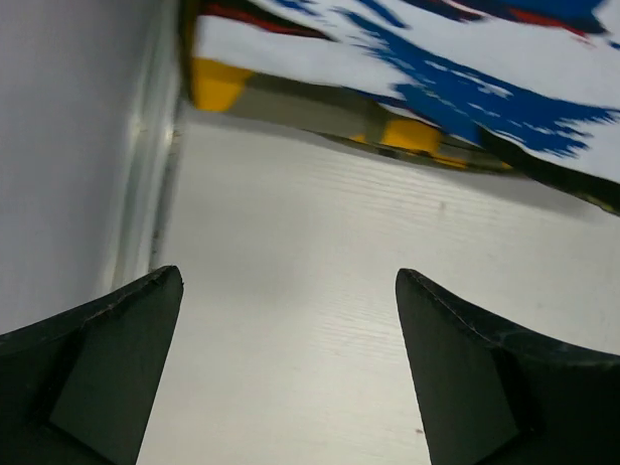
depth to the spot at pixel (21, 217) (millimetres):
211
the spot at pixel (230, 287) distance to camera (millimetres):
328
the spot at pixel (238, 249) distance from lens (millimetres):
324
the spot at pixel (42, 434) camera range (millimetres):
72
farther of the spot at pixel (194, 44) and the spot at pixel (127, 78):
spot at pixel (127, 78)
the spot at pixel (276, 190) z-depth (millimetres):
319
